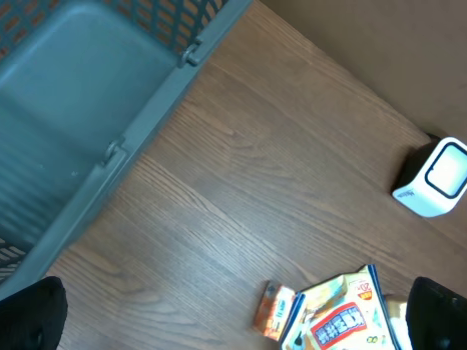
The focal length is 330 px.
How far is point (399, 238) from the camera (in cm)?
59.5
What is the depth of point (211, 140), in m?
0.545
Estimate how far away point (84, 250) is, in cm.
46.7
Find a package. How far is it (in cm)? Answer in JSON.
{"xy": [275, 308], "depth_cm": 46.8}
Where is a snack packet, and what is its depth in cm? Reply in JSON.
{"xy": [337, 323], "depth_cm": 48.6}
